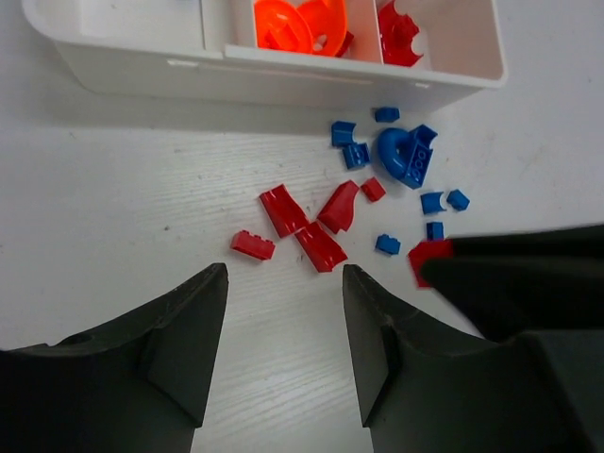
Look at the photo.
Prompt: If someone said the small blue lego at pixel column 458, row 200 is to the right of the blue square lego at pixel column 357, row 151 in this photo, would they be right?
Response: yes

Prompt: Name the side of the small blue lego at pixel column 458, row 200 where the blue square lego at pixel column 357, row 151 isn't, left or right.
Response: right

